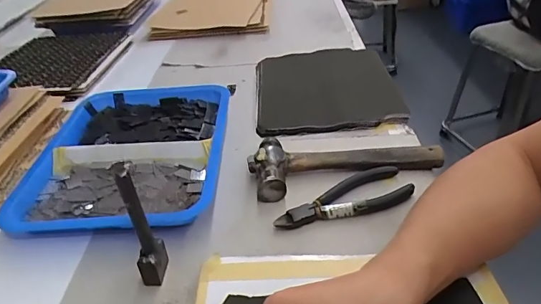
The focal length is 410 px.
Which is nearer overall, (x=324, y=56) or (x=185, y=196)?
(x=185, y=196)

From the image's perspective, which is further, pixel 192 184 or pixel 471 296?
pixel 192 184

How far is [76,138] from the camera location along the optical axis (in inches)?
20.31

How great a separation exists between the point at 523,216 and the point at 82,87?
2.038ft

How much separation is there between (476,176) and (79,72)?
0.614 m

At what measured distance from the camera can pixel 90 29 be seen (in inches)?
32.97

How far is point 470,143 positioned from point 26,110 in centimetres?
157.3

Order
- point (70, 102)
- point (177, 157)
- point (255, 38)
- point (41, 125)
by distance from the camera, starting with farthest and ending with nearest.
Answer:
point (255, 38)
point (70, 102)
point (41, 125)
point (177, 157)

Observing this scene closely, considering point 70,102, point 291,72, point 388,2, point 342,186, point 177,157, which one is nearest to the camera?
point 342,186

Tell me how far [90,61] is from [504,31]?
119.2 centimetres

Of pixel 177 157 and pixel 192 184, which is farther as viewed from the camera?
pixel 177 157

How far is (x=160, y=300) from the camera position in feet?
1.151

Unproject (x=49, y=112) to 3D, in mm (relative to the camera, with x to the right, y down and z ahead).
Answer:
(-325, -58, 593)

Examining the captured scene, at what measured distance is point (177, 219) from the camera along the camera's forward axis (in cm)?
39.4

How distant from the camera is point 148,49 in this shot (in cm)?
85.0

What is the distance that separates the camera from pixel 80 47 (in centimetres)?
77.9

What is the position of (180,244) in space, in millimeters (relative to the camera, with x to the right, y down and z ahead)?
(-89, 92, 407)

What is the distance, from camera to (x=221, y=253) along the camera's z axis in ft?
1.266

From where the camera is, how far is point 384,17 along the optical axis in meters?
1.974

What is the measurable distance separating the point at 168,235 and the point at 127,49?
0.548m

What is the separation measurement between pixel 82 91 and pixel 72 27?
28.1 centimetres

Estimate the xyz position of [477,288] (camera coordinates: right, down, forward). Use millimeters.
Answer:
(163, 107, 327)

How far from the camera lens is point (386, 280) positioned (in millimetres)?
262
